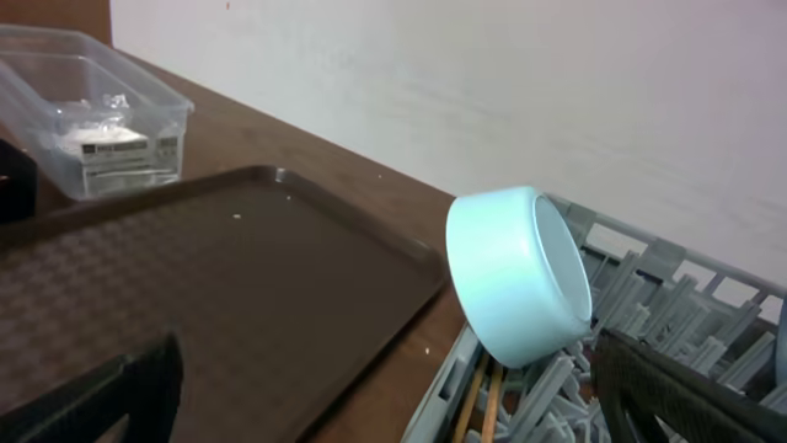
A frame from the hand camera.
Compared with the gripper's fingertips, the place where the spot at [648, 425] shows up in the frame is lower.
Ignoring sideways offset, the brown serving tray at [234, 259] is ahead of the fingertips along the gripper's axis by 10.1 inches.
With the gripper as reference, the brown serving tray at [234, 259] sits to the left.
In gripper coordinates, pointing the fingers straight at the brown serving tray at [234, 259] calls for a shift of 5.9 inches left and 4.8 inches down.
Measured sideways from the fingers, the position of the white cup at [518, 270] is 2.7 inches right.
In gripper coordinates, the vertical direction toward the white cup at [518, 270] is down.
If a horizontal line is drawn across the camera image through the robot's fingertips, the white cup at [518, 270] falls above it.
